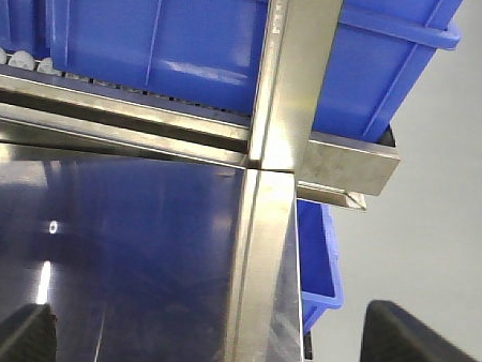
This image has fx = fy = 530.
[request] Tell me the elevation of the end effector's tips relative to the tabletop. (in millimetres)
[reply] 289 mm.
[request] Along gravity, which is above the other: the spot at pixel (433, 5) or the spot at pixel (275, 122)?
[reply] The spot at pixel (433, 5).
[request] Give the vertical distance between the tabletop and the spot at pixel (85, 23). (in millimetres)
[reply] 102 mm.
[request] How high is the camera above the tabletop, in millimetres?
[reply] 394 mm.
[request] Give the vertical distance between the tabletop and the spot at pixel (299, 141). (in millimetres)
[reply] 37 mm.
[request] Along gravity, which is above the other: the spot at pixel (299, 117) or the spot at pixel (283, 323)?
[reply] The spot at pixel (299, 117).
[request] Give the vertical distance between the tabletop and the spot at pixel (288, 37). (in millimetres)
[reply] 159 mm.
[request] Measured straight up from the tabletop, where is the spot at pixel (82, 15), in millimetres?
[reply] 111 mm.
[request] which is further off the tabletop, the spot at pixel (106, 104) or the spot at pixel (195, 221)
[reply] The spot at pixel (106, 104).
